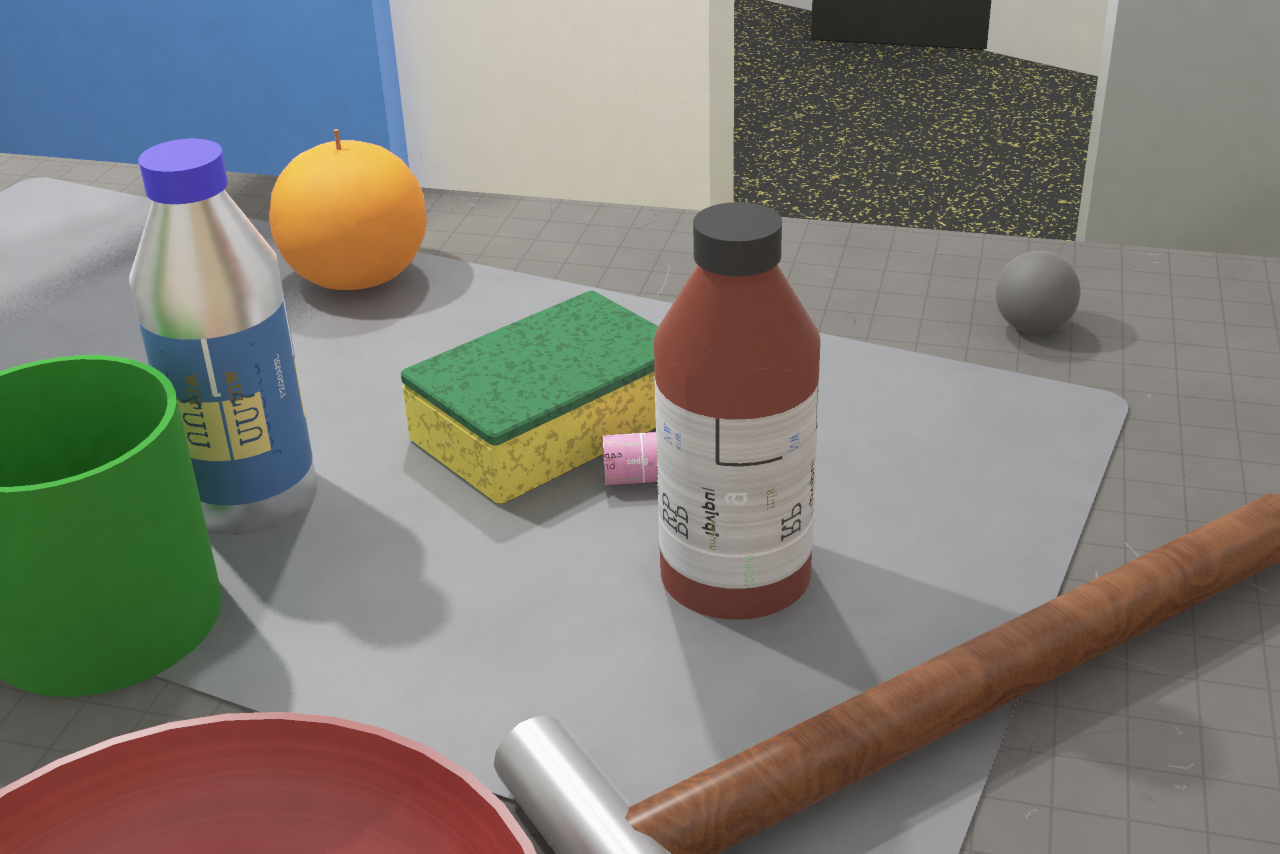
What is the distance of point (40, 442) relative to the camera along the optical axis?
1.930ft

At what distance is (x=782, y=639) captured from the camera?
0.569 meters

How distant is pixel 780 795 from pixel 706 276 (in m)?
0.172

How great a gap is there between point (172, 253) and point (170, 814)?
0.210 metres

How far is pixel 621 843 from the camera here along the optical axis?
456mm

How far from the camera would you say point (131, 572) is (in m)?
0.537

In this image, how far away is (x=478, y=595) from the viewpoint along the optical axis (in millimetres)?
595

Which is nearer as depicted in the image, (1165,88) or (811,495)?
(811,495)

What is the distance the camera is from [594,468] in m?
0.664

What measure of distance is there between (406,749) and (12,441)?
0.736 feet

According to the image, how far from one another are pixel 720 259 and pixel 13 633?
10.97 inches

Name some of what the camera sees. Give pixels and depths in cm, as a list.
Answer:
- bottle (222,341): 58.4 cm
- sponge (535,395): 64.7 cm

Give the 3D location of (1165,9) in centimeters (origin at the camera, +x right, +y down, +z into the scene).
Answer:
(64.4, -51.2, 189.4)

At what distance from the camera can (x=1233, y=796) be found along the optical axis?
50.1 centimetres

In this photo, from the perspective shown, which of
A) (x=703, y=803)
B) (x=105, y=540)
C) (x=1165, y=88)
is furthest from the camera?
(x=1165, y=88)

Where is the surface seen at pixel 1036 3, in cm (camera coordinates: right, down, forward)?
(76.7, -82.0, 299.1)

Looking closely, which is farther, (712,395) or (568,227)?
(568,227)

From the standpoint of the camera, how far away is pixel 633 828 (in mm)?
462
